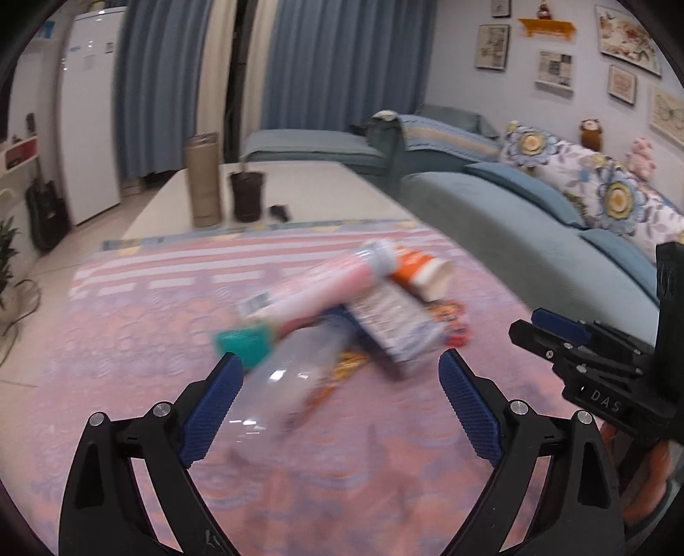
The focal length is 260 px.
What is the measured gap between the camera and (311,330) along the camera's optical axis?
8.63 inches

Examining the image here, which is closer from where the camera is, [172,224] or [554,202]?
[172,224]

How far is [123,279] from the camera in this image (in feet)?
1.00

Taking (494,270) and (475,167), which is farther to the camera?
(475,167)

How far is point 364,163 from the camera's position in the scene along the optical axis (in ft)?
4.10

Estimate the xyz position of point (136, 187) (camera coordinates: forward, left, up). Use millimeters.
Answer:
(1689, 1821, 849)

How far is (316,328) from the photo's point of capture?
226 millimetres

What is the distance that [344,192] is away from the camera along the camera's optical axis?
2.369 ft

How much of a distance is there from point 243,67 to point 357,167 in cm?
148.6

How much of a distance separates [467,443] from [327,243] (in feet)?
1.21

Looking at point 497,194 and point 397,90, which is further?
point 397,90

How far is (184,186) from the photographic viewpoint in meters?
0.69

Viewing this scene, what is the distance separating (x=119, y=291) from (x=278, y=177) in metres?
0.65

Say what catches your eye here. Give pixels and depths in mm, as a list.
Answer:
- dark cup (248, 195): 476 mm
- tall brown canister (203, 180): 410 mm

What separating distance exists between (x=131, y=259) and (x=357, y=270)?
1.286ft

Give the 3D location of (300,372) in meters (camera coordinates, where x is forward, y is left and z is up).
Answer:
(0.190, 0.032, -0.068)

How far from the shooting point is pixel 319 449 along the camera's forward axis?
0.600 ft

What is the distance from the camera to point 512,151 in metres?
1.08
